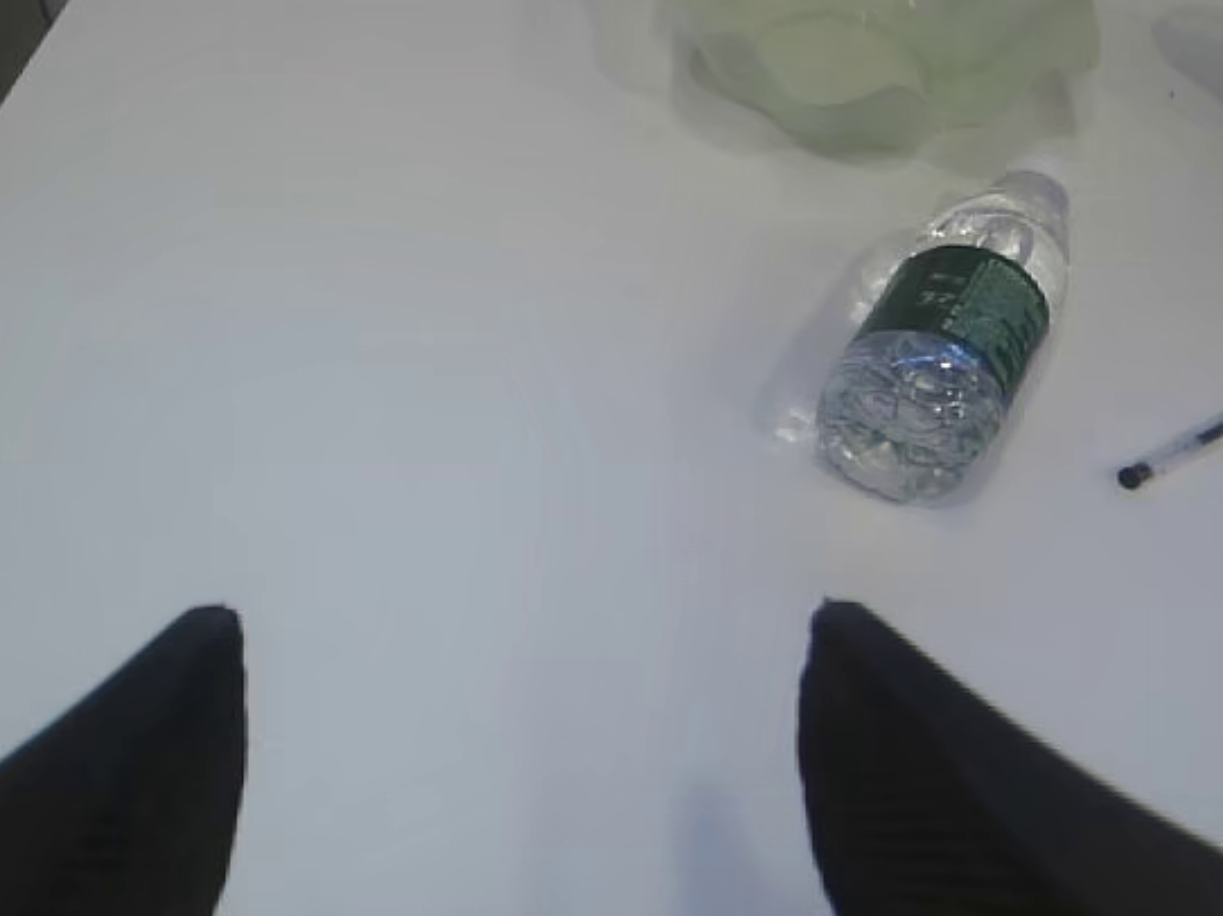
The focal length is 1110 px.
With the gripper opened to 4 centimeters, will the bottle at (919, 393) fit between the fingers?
Nope
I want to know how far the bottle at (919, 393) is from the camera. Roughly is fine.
Approximately 0.37 meters
